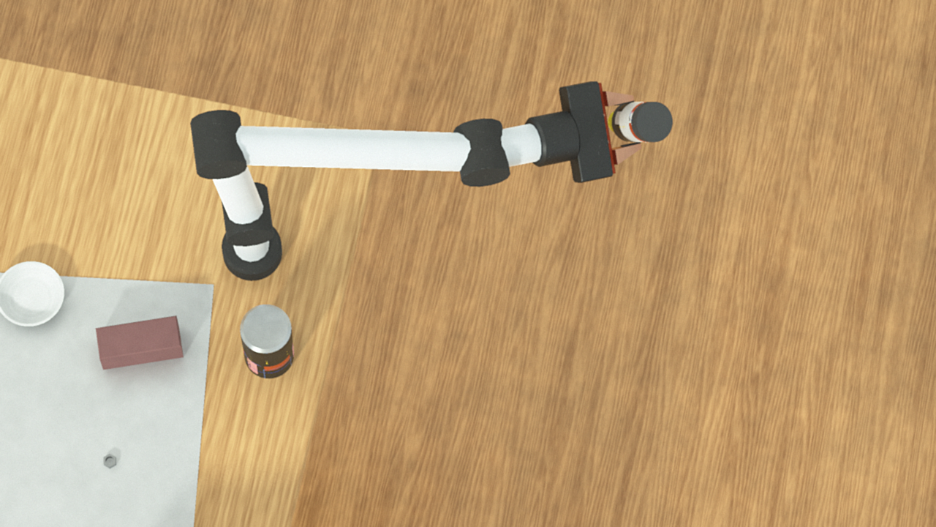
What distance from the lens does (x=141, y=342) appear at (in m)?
3.69

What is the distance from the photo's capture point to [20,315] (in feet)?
12.29

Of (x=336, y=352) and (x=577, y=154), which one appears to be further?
(x=336, y=352)

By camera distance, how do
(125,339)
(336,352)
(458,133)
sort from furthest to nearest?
(336,352), (125,339), (458,133)

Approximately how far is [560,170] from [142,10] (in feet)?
2.55

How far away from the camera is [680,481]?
4.63 meters

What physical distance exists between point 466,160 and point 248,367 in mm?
483

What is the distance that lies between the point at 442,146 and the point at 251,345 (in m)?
0.40

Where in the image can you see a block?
[139, 342]

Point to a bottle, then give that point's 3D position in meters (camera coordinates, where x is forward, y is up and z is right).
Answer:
(641, 121), at (3.491, 0.175, 0.215)

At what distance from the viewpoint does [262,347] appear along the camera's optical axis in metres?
3.62

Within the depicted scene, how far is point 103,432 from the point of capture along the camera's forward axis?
3.70 m

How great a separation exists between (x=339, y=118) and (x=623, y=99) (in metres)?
1.36

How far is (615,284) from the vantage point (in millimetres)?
4738

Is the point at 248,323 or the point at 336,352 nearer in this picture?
the point at 248,323

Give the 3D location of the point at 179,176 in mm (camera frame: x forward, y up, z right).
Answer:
(3824, 119, -391)

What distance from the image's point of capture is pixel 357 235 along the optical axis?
3.81 metres

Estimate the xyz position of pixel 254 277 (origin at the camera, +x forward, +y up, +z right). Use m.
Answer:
(3.762, -0.019, -0.284)

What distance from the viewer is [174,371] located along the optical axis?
373.2 centimetres
